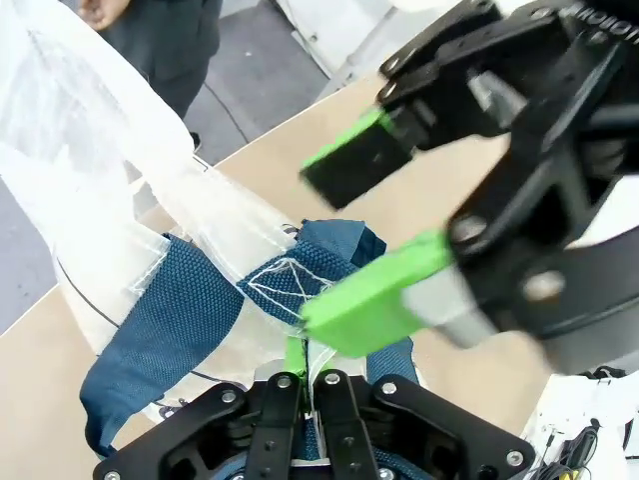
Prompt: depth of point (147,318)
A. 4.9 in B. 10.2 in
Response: A

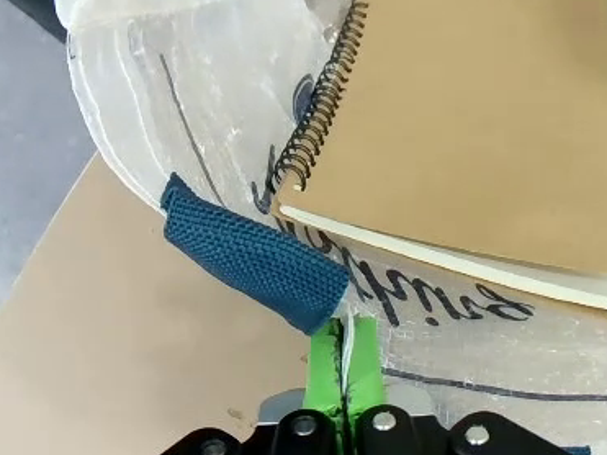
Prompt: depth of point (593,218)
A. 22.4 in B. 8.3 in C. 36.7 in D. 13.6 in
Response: B

